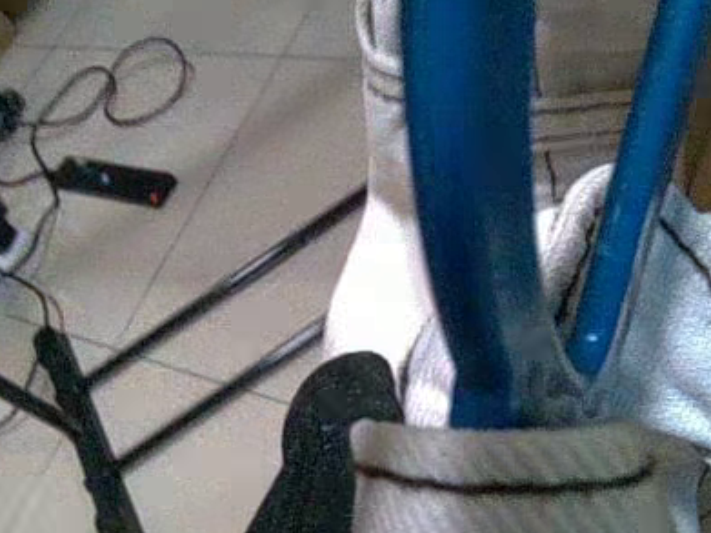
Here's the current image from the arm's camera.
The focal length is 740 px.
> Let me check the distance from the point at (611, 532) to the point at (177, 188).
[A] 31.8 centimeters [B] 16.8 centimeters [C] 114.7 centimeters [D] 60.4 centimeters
C
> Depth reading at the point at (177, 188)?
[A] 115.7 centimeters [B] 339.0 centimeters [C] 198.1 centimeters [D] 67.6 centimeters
A
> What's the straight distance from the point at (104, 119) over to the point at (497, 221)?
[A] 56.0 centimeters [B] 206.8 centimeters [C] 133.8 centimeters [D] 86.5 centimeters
C
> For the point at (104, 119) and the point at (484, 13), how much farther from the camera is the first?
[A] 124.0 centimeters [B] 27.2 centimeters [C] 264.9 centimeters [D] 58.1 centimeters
A
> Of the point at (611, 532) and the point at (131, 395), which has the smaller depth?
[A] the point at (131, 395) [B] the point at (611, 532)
B
